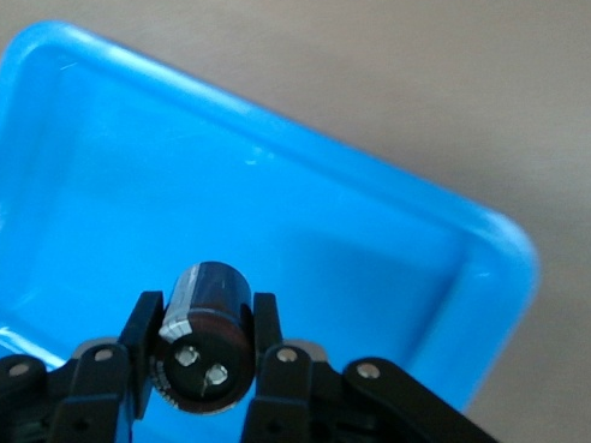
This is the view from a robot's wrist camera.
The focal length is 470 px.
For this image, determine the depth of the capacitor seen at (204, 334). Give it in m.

~0.122 m.

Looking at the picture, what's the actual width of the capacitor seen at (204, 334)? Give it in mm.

~26 mm.

